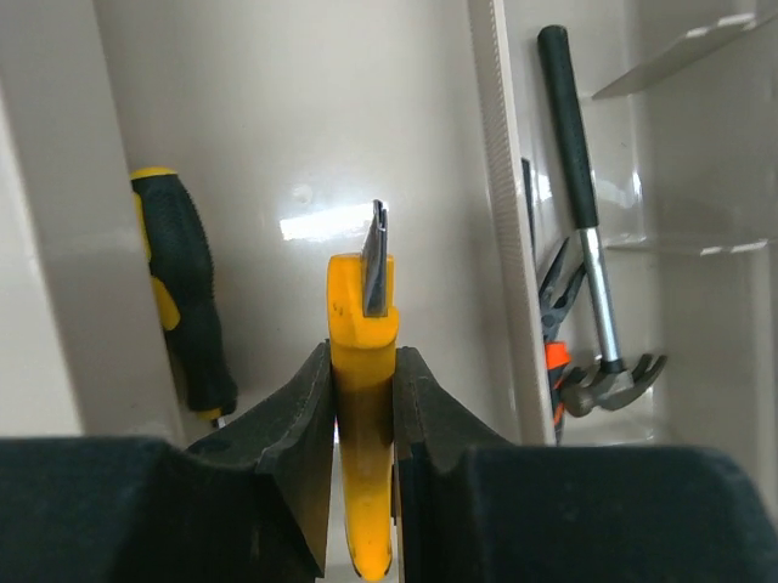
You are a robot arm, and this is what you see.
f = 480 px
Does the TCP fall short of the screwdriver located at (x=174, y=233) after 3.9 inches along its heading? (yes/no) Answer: no
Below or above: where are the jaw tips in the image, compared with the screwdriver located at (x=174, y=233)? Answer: below
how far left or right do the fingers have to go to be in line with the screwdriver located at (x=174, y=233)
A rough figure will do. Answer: left by 3 inches
